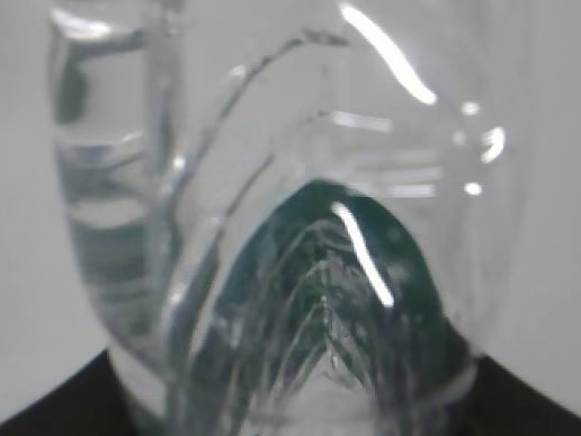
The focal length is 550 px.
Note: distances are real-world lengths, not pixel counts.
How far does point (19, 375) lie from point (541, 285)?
0.29m

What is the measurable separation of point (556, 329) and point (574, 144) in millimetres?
93

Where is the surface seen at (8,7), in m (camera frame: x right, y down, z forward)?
(-0.135, -0.101, 0.259)

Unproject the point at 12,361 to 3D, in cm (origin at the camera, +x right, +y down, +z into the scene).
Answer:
(-15.2, 7.8, 31.2)

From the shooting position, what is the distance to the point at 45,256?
0.32m

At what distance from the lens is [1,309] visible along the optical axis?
296 millimetres

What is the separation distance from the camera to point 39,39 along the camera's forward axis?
282 mm

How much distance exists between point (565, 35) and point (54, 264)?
306 mm

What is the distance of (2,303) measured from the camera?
296 mm

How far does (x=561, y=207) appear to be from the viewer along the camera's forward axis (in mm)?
280

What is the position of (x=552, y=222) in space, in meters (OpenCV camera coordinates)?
(0.132, 0.002, 0.281)

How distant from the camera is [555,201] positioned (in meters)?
0.28

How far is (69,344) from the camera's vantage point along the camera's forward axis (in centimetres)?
35.8

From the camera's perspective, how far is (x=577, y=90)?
0.907 feet

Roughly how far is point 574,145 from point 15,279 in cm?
29.9

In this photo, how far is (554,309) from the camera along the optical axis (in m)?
0.28
